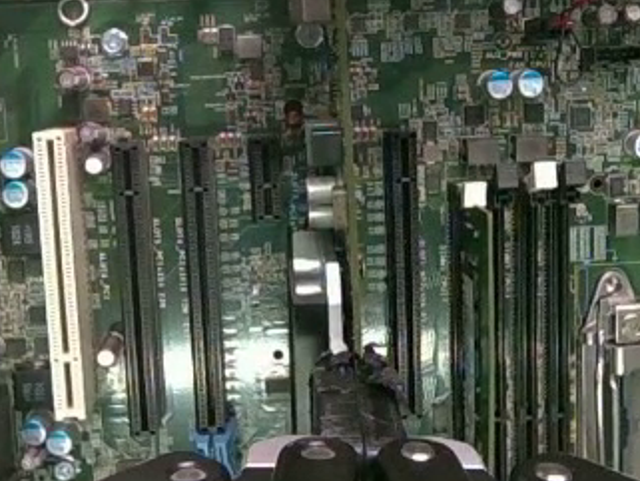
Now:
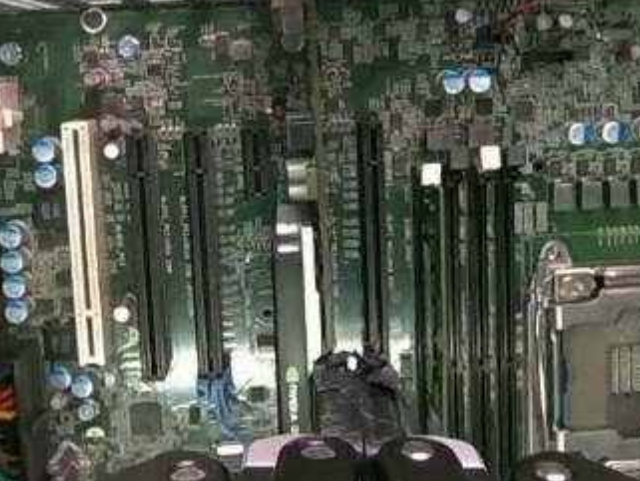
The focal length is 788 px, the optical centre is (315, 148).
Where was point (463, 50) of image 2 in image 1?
[510, 47]
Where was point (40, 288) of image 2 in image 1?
[10, 326]
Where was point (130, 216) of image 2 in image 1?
[116, 242]
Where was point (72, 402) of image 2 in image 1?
[48, 459]
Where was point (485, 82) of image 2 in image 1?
[537, 85]
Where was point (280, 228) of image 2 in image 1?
[298, 259]
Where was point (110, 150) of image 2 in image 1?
[93, 164]
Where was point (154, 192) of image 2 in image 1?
[145, 213]
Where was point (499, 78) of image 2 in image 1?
[552, 80]
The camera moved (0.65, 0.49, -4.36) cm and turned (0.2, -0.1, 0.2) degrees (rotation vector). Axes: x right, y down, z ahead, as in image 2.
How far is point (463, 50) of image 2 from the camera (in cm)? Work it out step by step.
In image 1: (510, 47)
Lens distortion: small
Without the rotation = (510, 47) rotated by (-0.2, 0.1, -0.2) degrees = (511, 49)
Disparity in x = 511 - 463 = 48 px
Pixels from centre = 511 - 315 = 196 px
Depth = (focal length * move right - pixels from centre * move ahead) / disparity = (788 * 0.65 - 196 * (-4.36)) / 48 = (512.2 - (-854.56)) / 48 = 1366.76 / 48 = 28.5 cm
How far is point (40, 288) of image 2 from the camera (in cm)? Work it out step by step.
In image 1: (10, 326)
Lens distortion: small
Without the rotation = (10, 326) rotated by (-0.2, 0.1, -0.2) degrees = (12, 330)
Disparity in y = 330 - 288 = 42 px
Pixels from centre = 330 - 148 = 182 px
Depth = (focal length * move down - pixels from centre * move ahead) / disparity = (788 * 0.49 - 182 * (-4.36)) / 42 = (386.12 - (-793.52)) / 42 = 1179.64 / 42 = 28.1 cm
